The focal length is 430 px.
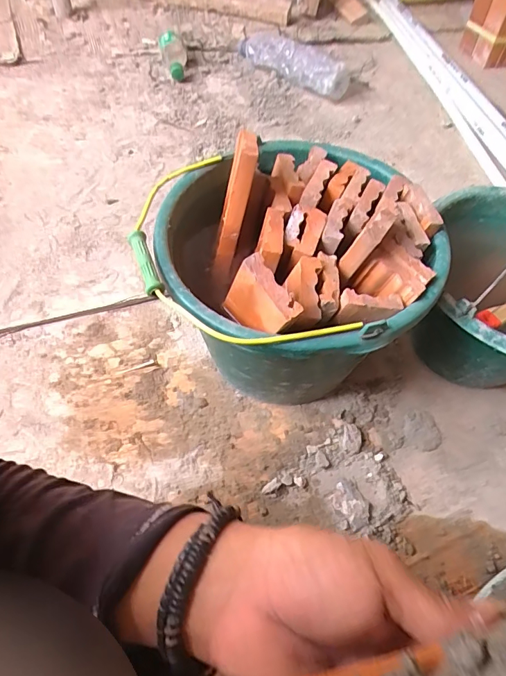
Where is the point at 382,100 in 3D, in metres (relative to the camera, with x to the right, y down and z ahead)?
(0.317, -0.577, 1.055)

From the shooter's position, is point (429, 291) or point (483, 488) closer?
point (429, 291)

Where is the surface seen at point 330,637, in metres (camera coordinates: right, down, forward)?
(0.031, 0.119, 0.172)

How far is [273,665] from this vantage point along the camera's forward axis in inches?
6.89

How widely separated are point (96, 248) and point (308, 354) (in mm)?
460

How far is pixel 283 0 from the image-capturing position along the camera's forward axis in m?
1.35

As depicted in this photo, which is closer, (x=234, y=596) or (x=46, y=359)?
(x=234, y=596)

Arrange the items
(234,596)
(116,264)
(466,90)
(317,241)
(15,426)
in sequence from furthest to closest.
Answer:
(466,90)
(116,264)
(15,426)
(317,241)
(234,596)

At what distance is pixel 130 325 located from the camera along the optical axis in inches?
24.82

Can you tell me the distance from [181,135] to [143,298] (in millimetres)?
447

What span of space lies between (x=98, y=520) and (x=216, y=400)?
34.5cm

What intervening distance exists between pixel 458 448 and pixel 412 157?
2.039 ft

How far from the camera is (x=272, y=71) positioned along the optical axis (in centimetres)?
105.3

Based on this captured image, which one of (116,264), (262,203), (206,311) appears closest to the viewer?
(206,311)

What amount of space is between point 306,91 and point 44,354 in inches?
33.45

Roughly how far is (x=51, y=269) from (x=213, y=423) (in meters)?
0.35

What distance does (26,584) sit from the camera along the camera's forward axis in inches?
10.28

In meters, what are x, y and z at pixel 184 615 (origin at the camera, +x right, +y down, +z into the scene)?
(-0.030, 0.121, 0.189)

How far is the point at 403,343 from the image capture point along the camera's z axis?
645 millimetres

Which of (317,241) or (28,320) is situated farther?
(28,320)

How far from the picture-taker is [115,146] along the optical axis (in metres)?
0.81

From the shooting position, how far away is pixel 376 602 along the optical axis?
175mm

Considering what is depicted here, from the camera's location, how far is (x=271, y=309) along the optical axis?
0.36 meters
